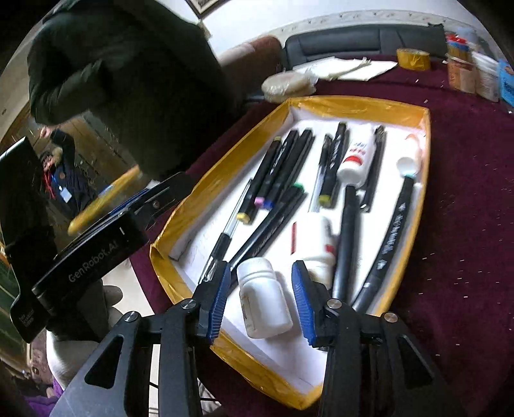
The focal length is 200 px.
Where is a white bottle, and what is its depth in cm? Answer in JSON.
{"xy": [263, 298], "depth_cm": 12.8}
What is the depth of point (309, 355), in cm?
11.7
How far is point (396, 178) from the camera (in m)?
0.17
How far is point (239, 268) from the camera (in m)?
0.15
